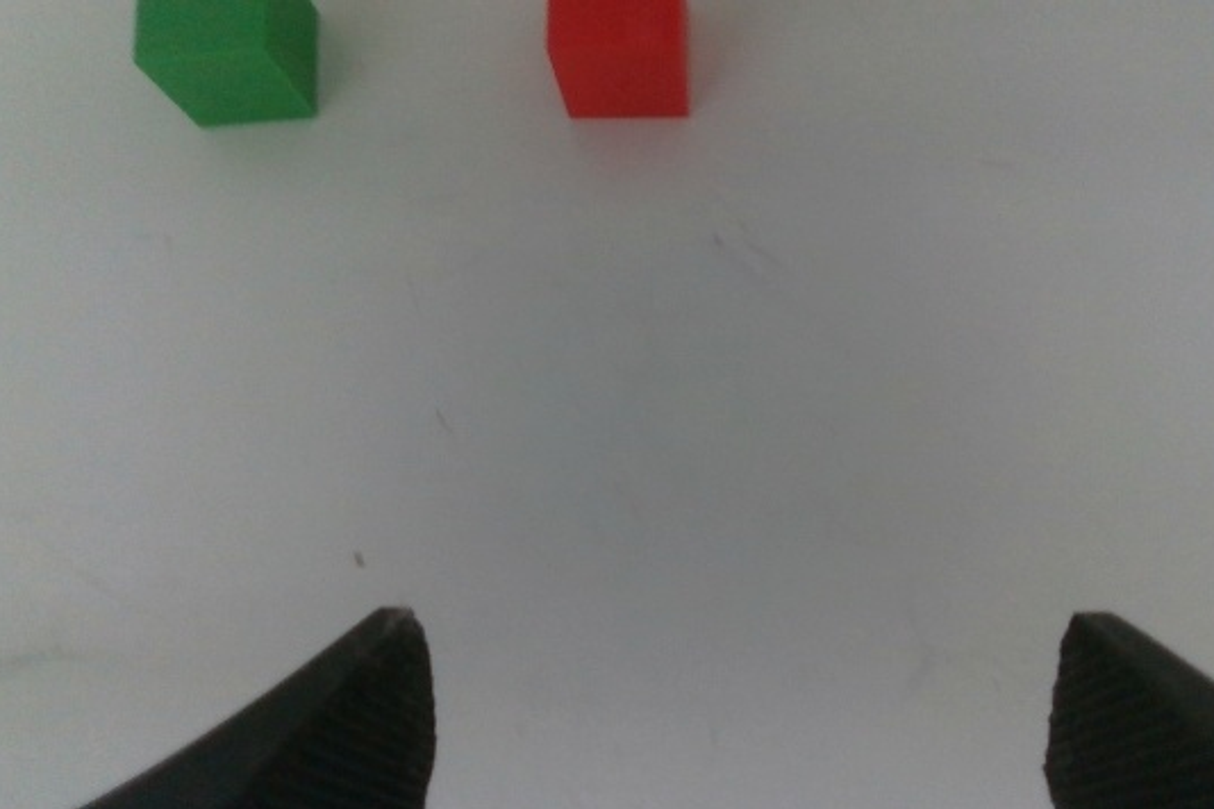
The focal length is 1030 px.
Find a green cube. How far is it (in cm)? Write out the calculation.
Location: (230, 55)
Edge pixels: (137, 64), (317, 64)
Span in pixels = 317 − 137 = 180 px
Physical span ≈ 6.8 cm
Distance = focal length × physical span ÷ span in pixels = 1030 × 6.8 ÷ 180 = 38.9 cm
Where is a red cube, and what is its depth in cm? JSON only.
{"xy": [621, 55], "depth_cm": 38.2}
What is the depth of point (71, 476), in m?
0.406
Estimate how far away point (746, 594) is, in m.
0.389
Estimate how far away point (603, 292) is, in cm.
41.7
